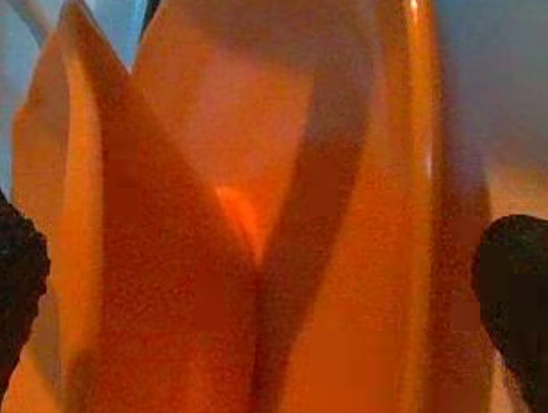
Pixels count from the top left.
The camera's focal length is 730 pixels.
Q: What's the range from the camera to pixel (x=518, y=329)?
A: Approximately 9.6 cm.
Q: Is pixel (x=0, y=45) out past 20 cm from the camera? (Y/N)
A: Y
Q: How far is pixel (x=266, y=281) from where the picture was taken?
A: Close to 17.0 cm.
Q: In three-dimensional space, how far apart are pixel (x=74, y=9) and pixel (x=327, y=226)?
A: roughly 6.5 cm
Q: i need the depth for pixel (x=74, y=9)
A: It's 13.0 cm away.
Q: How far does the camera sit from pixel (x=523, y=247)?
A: Looks like 9.4 cm.
